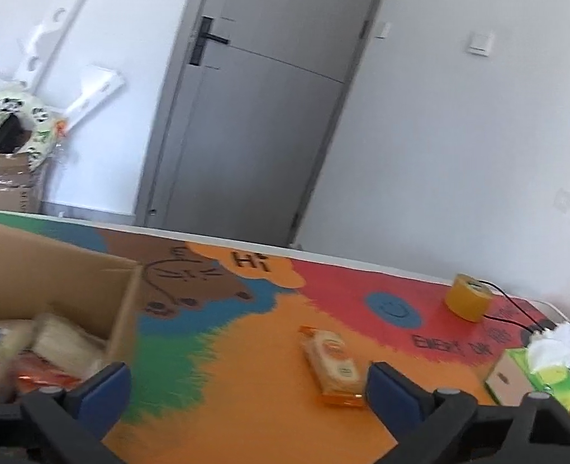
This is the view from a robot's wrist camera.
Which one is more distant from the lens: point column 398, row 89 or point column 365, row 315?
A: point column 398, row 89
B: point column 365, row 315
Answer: A
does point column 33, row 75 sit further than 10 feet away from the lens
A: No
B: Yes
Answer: A
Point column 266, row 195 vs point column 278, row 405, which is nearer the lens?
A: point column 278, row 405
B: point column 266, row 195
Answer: A
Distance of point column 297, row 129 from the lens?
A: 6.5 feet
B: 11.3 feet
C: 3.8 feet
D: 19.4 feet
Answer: A
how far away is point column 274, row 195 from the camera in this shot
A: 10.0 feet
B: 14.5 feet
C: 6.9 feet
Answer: C
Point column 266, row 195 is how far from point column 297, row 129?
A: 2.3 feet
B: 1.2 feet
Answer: B
